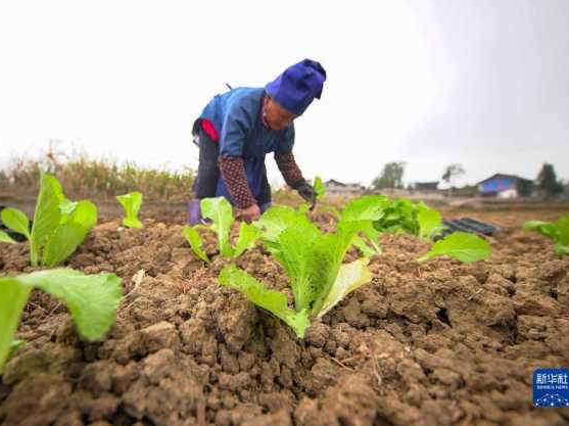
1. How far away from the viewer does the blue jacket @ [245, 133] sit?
Approximately 195.5 centimeters.
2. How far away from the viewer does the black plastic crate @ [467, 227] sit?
Approximately 239.6 centimeters.
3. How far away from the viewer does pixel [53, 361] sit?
Approximately 59.9 centimeters.
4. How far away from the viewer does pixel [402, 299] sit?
Approximately 82.9 centimeters.
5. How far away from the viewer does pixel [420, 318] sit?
Approximately 79.9 centimeters.
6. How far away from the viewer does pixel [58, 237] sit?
Approximately 99.4 centimeters.
